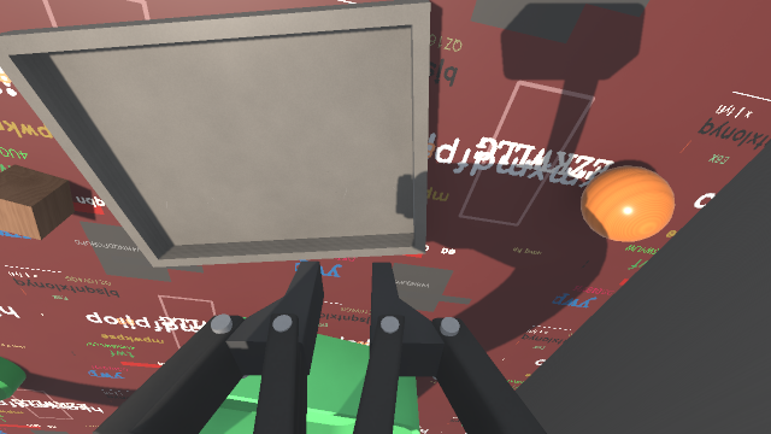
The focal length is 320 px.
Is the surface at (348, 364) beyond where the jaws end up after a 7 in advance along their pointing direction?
No
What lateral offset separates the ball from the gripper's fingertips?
Right 5.4 in
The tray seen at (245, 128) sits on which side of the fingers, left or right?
Left
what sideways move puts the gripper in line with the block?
Left 7.1 in
